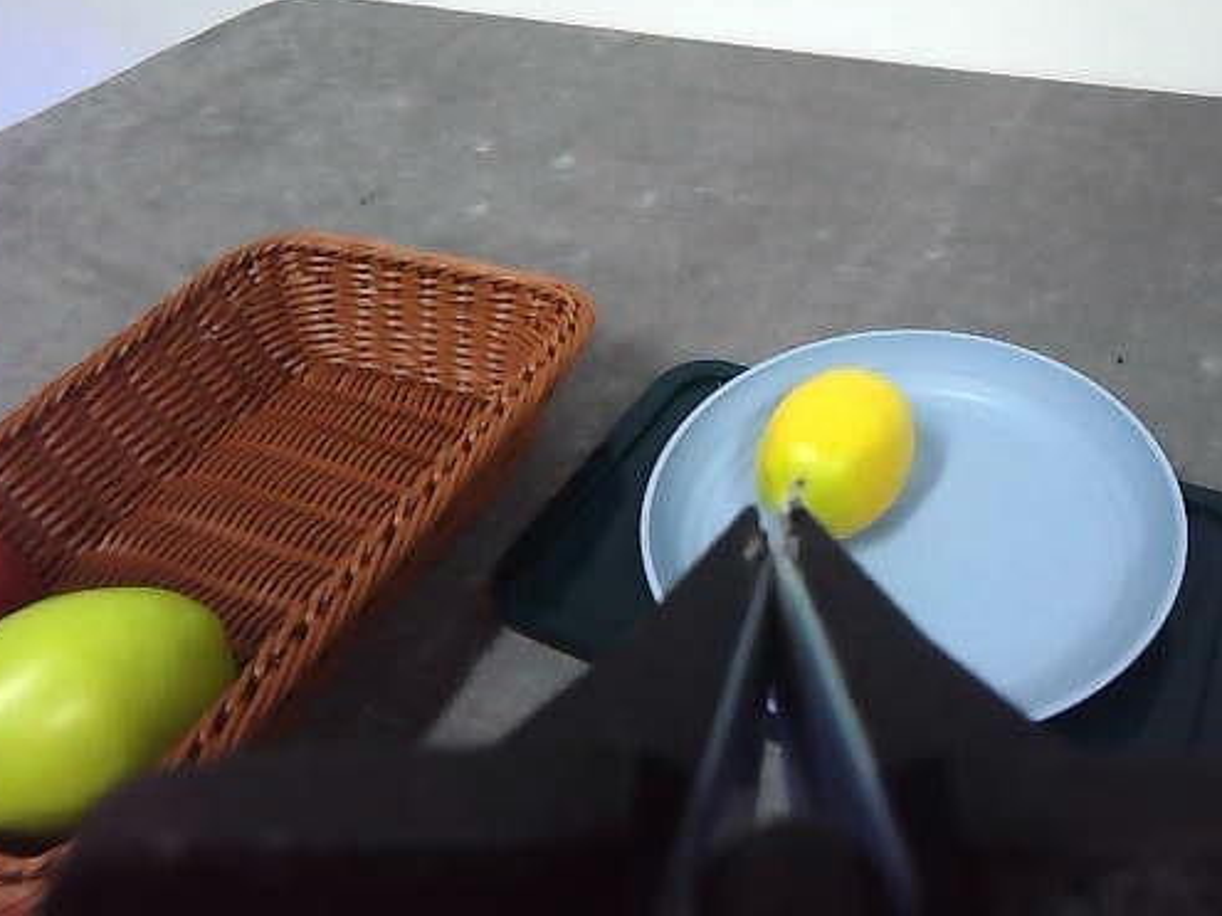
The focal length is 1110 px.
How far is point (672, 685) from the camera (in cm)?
8.7
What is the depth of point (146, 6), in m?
1.104
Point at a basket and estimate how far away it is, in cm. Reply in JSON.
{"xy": [295, 428], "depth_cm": 50.7}
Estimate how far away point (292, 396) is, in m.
0.526
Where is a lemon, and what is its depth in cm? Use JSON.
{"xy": [838, 440], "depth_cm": 40.7}
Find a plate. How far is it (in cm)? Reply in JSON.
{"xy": [1030, 546], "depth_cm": 42.0}
